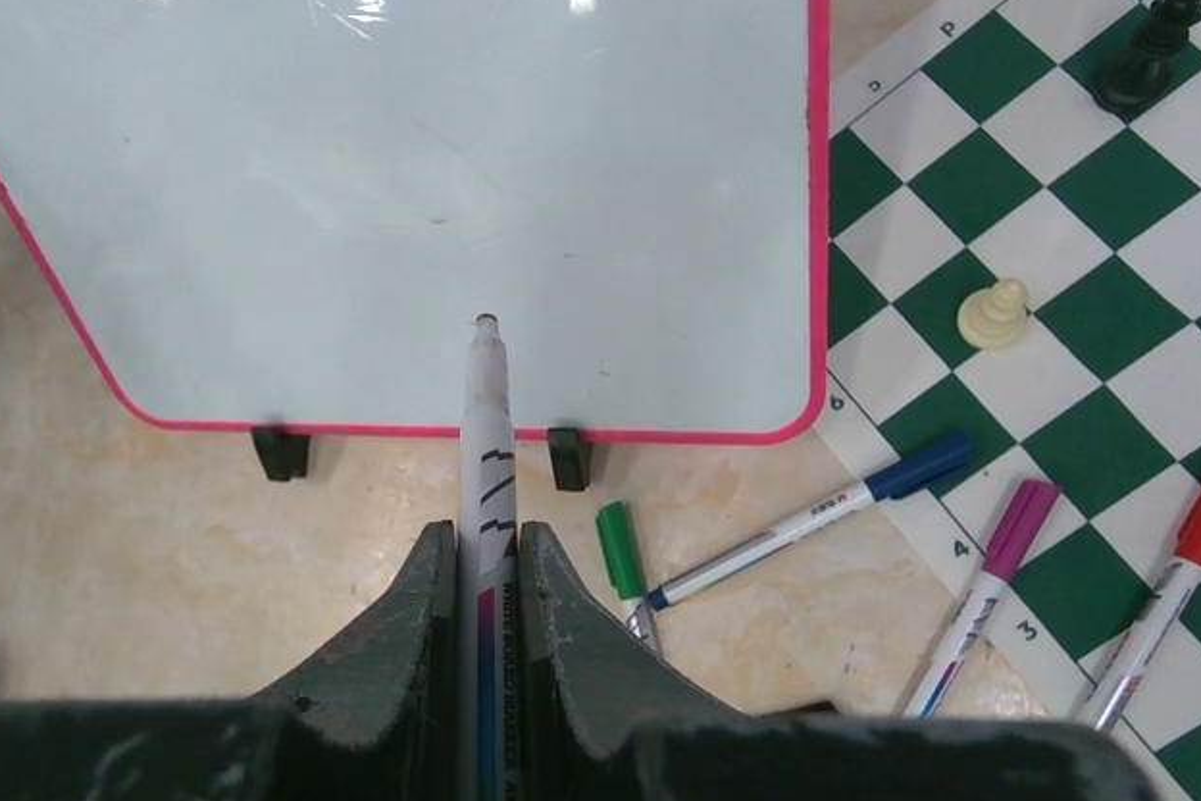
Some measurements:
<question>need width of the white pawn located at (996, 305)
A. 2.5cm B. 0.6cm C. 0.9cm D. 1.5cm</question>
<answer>A. 2.5cm</answer>
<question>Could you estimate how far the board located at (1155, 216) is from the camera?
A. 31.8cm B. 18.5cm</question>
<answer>A. 31.8cm</answer>
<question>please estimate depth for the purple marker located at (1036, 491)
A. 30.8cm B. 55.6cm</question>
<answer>A. 30.8cm</answer>
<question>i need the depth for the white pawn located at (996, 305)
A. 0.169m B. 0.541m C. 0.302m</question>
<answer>C. 0.302m</answer>
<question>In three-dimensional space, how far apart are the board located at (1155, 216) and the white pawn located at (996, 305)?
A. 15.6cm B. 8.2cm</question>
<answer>B. 8.2cm</answer>
